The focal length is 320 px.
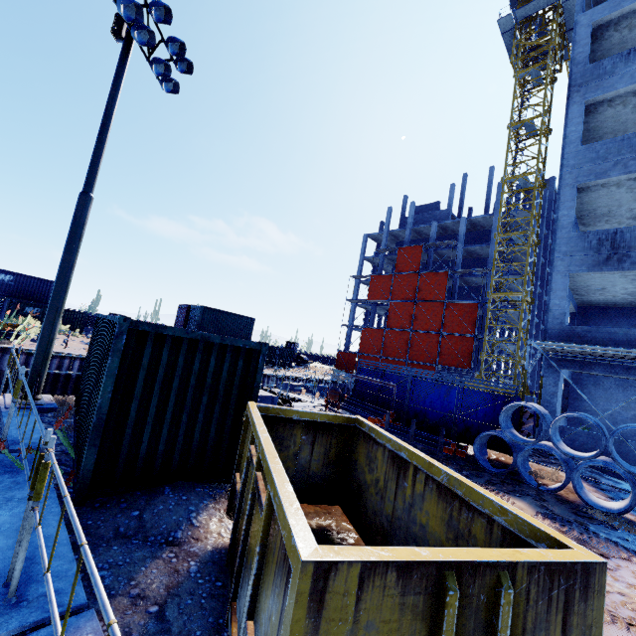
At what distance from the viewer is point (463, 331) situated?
1468 inches

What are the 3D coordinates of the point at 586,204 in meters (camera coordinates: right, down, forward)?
(13.35, -5.65, 15.80)

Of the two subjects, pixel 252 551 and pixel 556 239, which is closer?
pixel 252 551

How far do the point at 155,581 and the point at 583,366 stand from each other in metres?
15.1

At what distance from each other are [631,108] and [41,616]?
24.0 m

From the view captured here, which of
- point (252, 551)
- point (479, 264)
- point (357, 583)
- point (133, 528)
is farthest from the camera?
point (479, 264)

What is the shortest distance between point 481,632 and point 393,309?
44.0 metres

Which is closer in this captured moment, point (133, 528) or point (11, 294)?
point (133, 528)

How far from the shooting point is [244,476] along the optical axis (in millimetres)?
3764

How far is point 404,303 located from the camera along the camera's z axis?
43.3 meters

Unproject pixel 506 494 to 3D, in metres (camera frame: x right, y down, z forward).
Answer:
(4.87, 4.56, 8.22)

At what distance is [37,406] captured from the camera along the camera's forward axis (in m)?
7.75

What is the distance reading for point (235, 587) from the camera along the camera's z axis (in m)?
2.93

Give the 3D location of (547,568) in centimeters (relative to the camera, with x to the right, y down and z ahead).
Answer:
(125, 137, 173)

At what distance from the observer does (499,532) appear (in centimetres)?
242

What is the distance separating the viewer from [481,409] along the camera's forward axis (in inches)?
456

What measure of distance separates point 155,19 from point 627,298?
2316 centimetres

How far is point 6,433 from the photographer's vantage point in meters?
5.59

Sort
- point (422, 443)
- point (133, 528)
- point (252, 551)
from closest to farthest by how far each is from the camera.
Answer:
1. point (252, 551)
2. point (133, 528)
3. point (422, 443)

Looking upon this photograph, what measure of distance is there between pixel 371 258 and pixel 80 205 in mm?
46859

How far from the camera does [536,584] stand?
67.2 inches

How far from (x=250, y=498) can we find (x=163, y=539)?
6.11 feet

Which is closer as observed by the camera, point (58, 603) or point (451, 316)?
point (58, 603)
